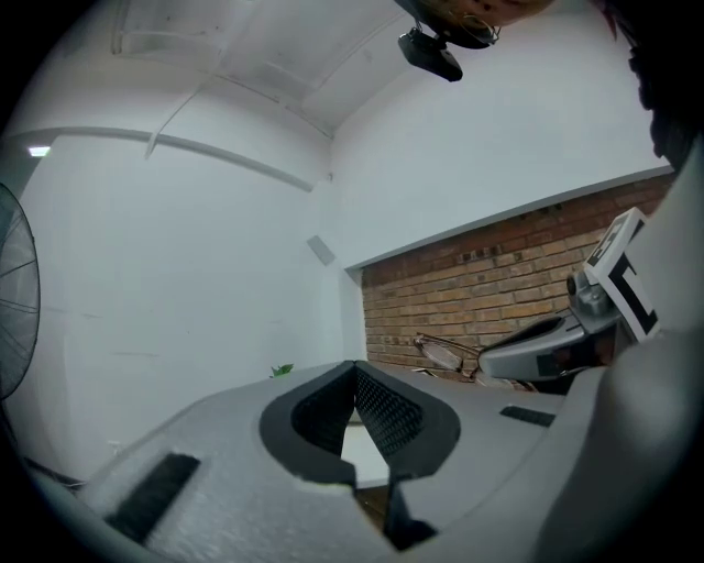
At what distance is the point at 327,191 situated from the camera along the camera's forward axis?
1248 mm

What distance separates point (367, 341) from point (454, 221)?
92.6 cm

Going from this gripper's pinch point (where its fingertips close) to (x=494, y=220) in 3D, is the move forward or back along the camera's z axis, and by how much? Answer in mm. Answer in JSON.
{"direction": "forward", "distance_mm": 465}

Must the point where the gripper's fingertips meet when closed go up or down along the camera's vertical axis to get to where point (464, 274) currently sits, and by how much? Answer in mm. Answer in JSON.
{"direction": "up", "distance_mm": 86}

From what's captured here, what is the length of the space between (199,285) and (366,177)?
126.4 centimetres

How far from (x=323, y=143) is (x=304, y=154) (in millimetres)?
434

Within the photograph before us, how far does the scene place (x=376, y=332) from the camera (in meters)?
1.099

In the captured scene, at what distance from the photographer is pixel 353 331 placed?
3.703 ft

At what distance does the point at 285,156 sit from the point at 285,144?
0.542ft

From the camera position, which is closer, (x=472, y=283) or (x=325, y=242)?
(x=472, y=283)

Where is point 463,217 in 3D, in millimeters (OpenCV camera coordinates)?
(496, -285, 635)

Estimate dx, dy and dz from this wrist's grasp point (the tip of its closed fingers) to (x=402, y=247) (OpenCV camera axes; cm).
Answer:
(26.1, -23.3, 76.5)

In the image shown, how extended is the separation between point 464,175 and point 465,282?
1.723 ft

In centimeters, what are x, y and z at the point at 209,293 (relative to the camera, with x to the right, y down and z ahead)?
(-74.1, 6.3, 70.4)

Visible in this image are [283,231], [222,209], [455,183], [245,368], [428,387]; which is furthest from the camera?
[283,231]

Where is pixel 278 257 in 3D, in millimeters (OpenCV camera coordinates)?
(-480, -150, 1023)

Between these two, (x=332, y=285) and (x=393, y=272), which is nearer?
(x=393, y=272)

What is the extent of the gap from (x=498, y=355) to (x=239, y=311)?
1015 millimetres

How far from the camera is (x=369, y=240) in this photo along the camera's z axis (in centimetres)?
103.5

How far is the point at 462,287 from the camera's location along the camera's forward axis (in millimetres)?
746

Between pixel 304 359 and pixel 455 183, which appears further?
pixel 304 359

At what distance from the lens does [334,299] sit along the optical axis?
3.748ft

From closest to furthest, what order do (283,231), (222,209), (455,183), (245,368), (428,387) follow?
(428,387)
(455,183)
(245,368)
(222,209)
(283,231)

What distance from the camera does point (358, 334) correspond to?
114.6 centimetres

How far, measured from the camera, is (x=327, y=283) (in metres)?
1.218

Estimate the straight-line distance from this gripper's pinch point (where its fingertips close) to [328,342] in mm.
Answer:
1100

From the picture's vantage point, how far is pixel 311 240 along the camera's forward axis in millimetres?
1152
